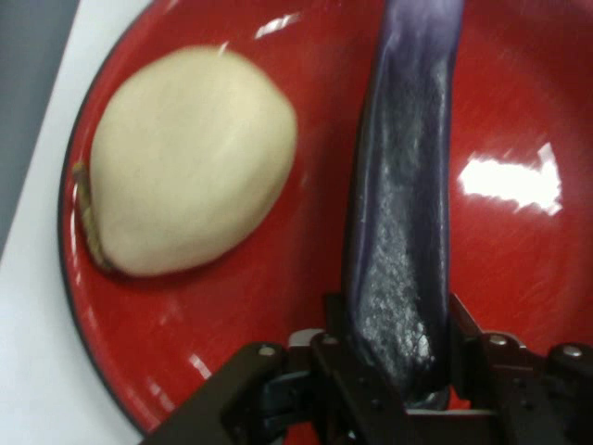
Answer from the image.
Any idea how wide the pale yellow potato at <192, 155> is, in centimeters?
7.8 centimeters

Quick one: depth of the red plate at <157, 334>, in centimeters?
23.3 centimeters

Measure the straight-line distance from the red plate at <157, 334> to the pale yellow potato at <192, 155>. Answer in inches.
3.2 inches

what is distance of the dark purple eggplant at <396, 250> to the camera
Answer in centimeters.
16.7 centimeters

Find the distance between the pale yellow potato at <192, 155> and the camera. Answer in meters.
0.196 meters

